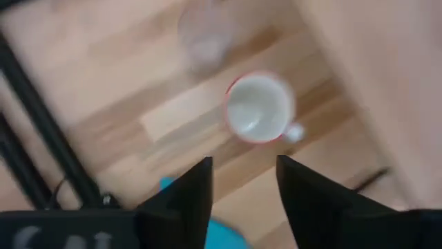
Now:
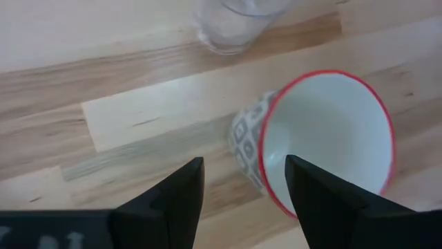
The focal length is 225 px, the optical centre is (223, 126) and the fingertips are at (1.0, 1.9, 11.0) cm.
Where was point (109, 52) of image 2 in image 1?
[146, 86]
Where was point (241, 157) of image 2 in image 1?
[232, 127]
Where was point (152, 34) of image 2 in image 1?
[166, 70]
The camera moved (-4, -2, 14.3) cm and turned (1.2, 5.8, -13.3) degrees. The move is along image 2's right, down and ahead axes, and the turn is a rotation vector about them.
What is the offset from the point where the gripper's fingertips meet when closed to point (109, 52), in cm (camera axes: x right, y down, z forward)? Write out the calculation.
Match in image 1: (146, 86)
Lens distortion: small, but there's too little parallax to triangulate reliably
Depth ≈ 18.8 cm
Right of the camera = (x - centre x) × depth / focal length = (109 - 223) × 18.8 / 225 = -9.5 cm
Down from the camera = (y - centre y) × depth / focal length = (52 - 126) × 18.8 / 225 = -6.2 cm
From the fingertips = (right, down, depth) - fingertips = (-9.5, -6.2, 18.8) - (1.0, 1.9, 11.0) = (-10.5, -8.1, 7.8) cm
Is that point where the fingertips would close? no
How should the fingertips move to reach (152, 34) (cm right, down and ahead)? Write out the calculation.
Match in image 1: (166, 70)
Lens distortion: small
With the camera's turn undone = (166, 70) rotated by (-1.2, -5.8, 13.3) degrees = (156, 59)
Disparity in y = 59 - 34 = 25 px
Pixels from centre = 59 - 126 = -67 px
Depth = (focal length × move down - pixels from centre × move ahead) / disparity = (225 × (-2) - (-67) × 14.3) / 25 = (-450 - (-958.1)) / 25 = 508.1 / 25 = 20.3 cm
Right of the camera = (x - centre x) × depth / focal length = (152 - 223) × 20.3 / 225 = -6.4 cm
Down from the camera = (y - centre y) × depth / focal length = (34 - 126) × 20.3 / 225 = -8.3 cm
From the fingertips = (right, down, depth) - fingertips = (-6.4, -8.3, 20.3) - (1.0, 1.9, 11.0) = (-7.4, -10.2, 9.3) cm
Is that point where the fingertips would close? no
